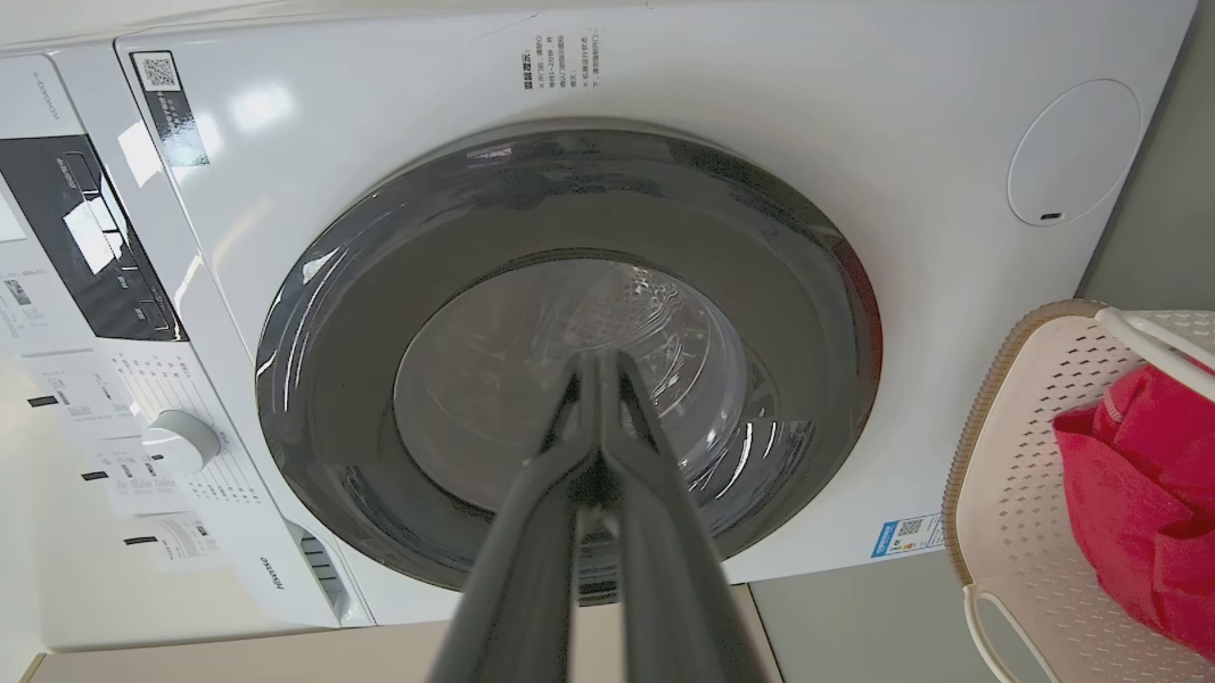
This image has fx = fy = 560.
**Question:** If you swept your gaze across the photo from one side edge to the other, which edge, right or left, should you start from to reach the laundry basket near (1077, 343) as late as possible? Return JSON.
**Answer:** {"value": "left"}

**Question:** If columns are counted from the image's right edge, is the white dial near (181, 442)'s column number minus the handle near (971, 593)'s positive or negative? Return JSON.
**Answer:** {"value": "positive"}

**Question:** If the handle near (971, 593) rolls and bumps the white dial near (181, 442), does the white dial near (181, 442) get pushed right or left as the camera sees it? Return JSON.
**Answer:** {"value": "left"}

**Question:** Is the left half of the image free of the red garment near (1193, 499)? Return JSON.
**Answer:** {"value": "yes"}

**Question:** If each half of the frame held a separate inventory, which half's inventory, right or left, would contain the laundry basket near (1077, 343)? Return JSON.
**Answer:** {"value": "right"}

